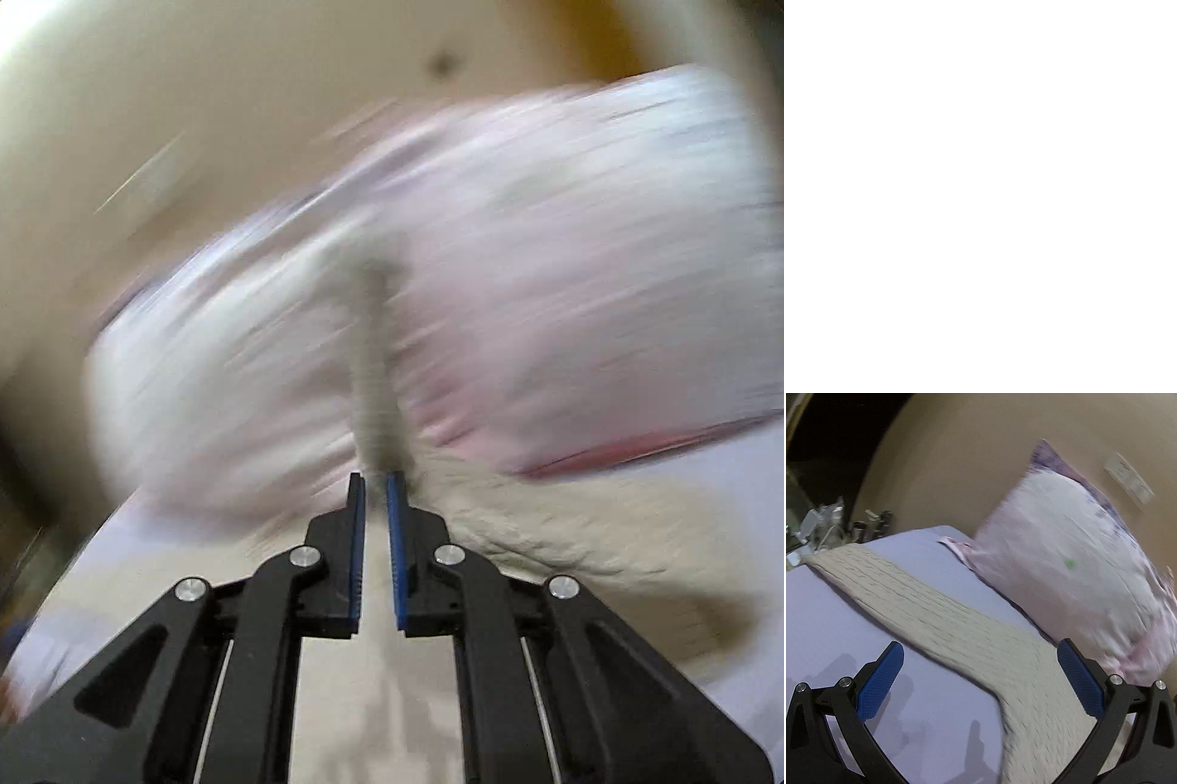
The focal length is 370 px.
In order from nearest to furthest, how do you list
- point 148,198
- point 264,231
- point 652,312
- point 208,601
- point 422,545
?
point 208,601 < point 422,545 < point 652,312 < point 264,231 < point 148,198

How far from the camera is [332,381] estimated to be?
0.302 m

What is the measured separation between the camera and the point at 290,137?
1.088 feet

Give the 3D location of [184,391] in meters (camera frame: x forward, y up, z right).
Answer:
(0.318, 0.001, -0.199)

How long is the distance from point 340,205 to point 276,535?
31.0 centimetres

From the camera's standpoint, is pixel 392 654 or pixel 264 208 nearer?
pixel 392 654

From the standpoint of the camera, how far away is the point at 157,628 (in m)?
0.049

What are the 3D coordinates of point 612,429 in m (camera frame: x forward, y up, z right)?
(0.261, -0.030, 0.178)

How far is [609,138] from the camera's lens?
172 millimetres

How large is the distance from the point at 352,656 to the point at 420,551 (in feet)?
0.645

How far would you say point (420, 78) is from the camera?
288 mm

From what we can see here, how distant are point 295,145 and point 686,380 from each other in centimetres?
43.8

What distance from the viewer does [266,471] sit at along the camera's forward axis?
0.328 m

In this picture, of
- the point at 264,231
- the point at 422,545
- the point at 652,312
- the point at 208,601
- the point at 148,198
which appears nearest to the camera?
the point at 208,601

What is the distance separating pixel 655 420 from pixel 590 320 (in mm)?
106

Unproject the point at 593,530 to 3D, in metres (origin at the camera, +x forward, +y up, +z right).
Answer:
(0.194, -0.085, 0.125)

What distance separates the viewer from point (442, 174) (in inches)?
10.06

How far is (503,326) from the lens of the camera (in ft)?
0.853

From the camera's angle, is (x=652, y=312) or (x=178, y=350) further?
(x=178, y=350)

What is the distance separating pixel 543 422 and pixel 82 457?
1022 millimetres

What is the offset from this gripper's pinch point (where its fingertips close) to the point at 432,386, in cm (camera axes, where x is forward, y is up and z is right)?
(17.5, 4.2, 3.7)

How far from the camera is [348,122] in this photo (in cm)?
32.0

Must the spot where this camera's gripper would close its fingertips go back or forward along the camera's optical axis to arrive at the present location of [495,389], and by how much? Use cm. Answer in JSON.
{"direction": "forward", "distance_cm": 15.2}

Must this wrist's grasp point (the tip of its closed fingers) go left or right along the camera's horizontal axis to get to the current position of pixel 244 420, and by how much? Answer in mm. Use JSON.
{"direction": "left", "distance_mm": 128}

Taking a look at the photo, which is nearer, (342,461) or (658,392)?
(658,392)

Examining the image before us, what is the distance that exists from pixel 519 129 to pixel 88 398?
2.741 feet

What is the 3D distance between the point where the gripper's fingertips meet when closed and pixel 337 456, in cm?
19.2
